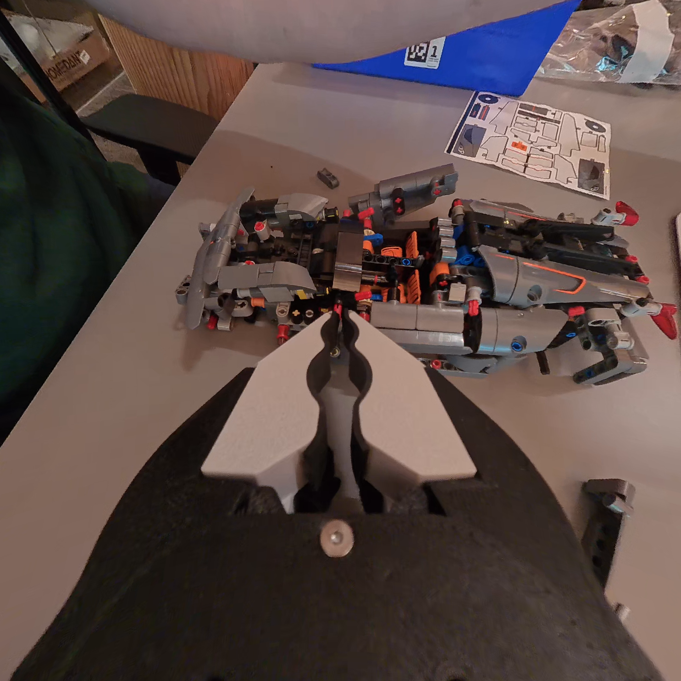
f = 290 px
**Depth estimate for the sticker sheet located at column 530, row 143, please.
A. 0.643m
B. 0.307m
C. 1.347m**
B. 0.307m

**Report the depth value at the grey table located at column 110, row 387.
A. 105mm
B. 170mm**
B. 170mm

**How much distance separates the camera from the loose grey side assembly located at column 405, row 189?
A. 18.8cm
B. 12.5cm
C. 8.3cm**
A. 18.8cm

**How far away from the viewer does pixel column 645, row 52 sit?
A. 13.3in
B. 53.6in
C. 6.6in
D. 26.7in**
A. 13.3in

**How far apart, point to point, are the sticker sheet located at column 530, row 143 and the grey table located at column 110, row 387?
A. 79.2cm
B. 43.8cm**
B. 43.8cm

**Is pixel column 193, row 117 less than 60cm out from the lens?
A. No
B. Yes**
B. Yes

